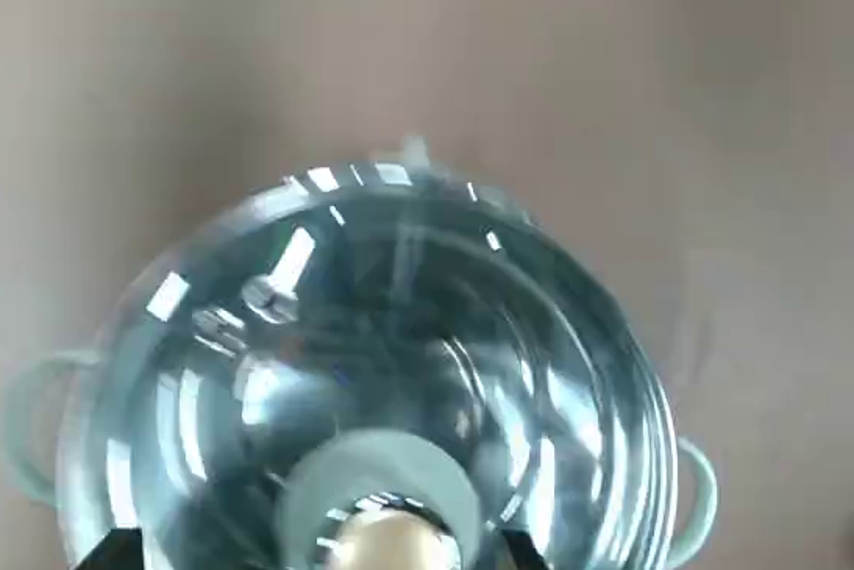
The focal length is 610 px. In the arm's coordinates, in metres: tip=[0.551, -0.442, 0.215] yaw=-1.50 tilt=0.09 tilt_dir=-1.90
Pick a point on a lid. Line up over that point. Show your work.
Lid: at (370, 378)
Going straight down, the gripper lands at: (324, 493)
Error right in the picture ≈ 0.023 m
Error up in the picture ≈ 0.014 m
Picture right, in the arm's axes = (cos(yaw), sin(yaw)) = (cos(-1.50), sin(-1.50)) = (0.071, -0.997)
Picture up, in the arm's axes = (-sin(yaw), cos(yaw)) = (0.997, 0.071)
Move = error right × picture right + error up × picture up = 0.023 × (0.071, -0.997) + 0.014 × (0.997, 0.071) = (0.016, -0.022) m
Target = tip + move = (0.551, -0.442) + (0.016, -0.022) = (0.567, -0.464) m
Length of the move = √(0.016² + (-0.022)²) = 0.027 m
Lined up before the move (within 0.02 m)? 0.027 ≥ 0.02, so no
